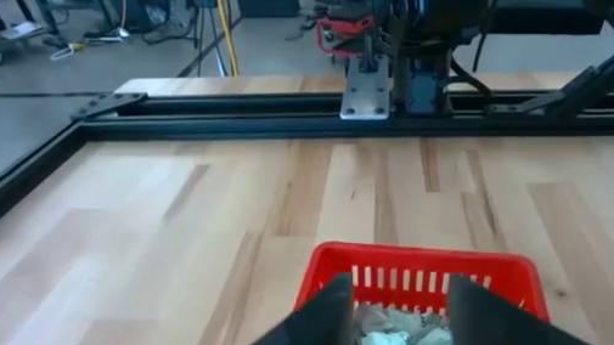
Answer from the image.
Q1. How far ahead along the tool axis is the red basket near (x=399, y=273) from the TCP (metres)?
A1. 0.093 metres

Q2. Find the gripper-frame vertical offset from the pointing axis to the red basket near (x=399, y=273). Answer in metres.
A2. down by 0.042 metres

